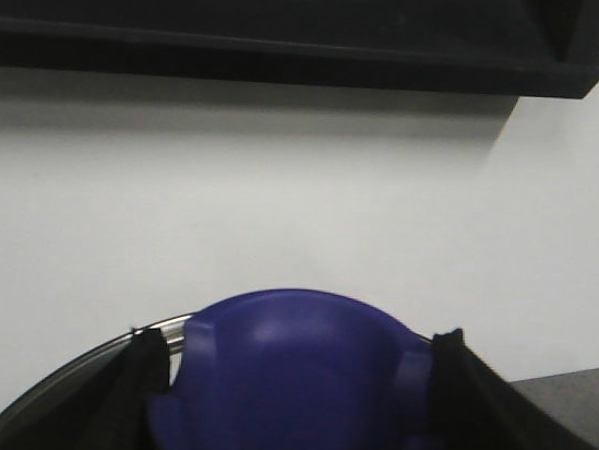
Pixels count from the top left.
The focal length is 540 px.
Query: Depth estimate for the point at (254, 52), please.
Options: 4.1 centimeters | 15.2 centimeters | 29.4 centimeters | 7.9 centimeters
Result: 29.4 centimeters
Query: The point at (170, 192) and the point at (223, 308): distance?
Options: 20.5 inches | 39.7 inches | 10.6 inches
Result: 10.6 inches
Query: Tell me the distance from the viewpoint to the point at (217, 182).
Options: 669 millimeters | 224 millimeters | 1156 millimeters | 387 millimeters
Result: 387 millimeters
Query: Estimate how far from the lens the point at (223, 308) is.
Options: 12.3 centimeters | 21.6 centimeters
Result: 12.3 centimeters
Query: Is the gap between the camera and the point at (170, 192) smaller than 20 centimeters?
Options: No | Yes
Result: No
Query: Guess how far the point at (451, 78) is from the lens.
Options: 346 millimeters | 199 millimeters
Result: 346 millimeters
